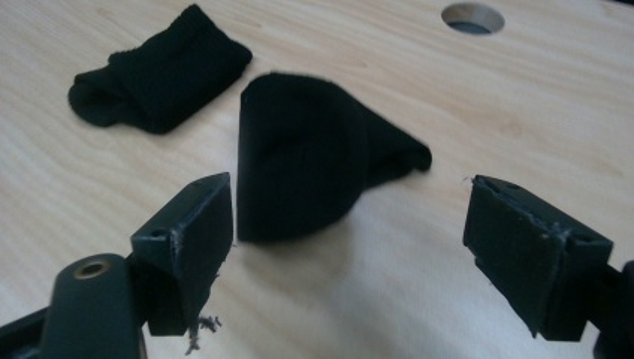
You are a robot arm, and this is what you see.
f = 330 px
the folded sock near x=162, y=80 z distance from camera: 20 centimeters
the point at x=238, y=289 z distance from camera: 15 centimeters
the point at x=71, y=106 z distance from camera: 21 centimeters
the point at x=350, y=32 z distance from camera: 26 centimeters
